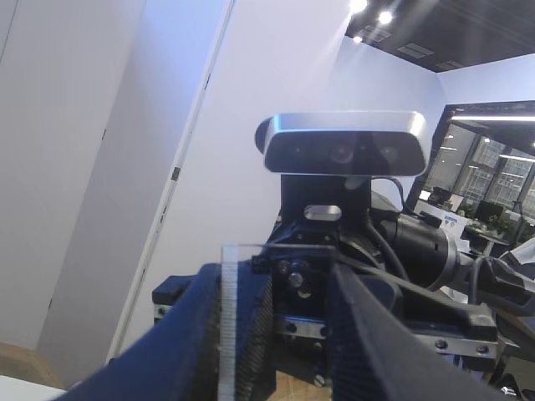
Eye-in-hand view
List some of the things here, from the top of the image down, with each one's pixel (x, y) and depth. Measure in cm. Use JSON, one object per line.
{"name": "green potted plant", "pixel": [466, 210], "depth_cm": 462.2}
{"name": "green potted plant", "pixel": [500, 226], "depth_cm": 444.7}

